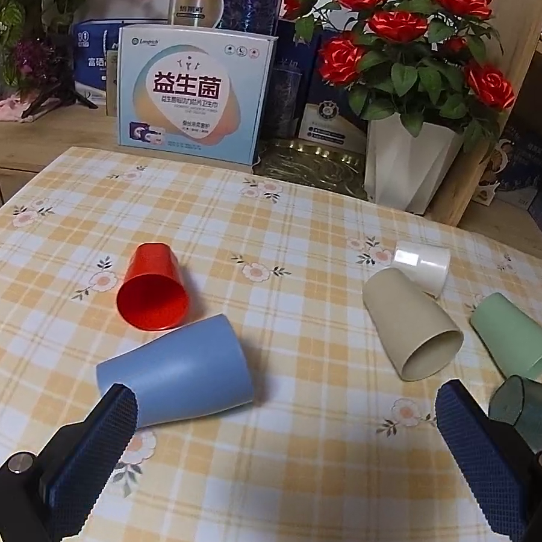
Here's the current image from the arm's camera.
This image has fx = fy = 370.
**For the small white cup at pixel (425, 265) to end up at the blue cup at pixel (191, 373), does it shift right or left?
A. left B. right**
A

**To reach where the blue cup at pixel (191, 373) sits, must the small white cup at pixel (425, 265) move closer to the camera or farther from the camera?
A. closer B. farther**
A

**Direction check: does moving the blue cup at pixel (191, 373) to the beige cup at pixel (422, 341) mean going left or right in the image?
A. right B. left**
A

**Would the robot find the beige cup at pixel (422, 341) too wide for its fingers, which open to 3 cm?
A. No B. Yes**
B

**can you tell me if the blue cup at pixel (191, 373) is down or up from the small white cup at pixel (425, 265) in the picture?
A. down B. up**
A

